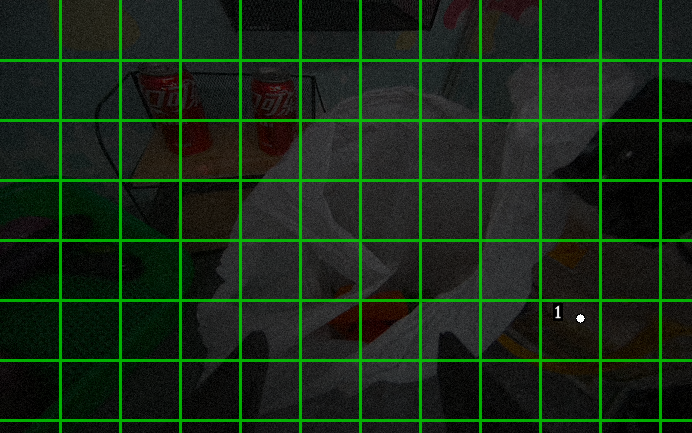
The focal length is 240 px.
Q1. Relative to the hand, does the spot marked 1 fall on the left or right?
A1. right

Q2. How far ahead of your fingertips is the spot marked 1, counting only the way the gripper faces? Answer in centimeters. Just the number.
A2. 15.7

